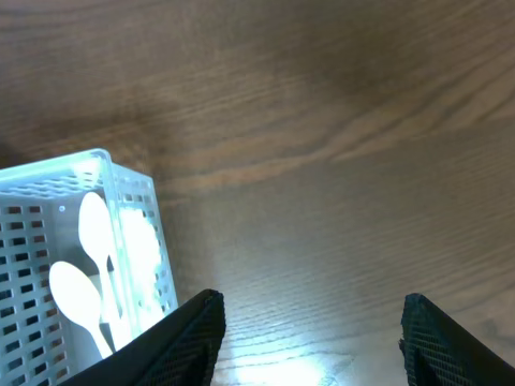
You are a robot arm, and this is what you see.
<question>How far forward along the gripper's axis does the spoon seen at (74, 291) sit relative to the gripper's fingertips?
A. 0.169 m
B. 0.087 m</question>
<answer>A</answer>
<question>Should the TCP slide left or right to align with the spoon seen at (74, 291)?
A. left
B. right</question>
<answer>A</answer>
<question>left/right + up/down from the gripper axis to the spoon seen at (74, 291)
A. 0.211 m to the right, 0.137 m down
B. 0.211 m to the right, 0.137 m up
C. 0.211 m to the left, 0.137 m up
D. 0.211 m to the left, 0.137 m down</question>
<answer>D</answer>
